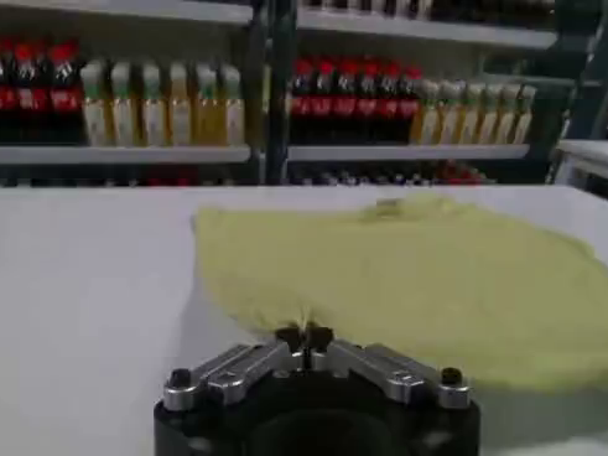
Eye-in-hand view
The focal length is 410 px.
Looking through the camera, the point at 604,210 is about 76.9 centimeters away.
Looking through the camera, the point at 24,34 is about 113.4 centimeters away.
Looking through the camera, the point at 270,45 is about 99.4 centimeters away.
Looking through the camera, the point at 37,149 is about 97.7 centimeters away.
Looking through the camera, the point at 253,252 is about 47.8 centimeters away.
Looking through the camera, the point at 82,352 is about 31.2 centimeters away.
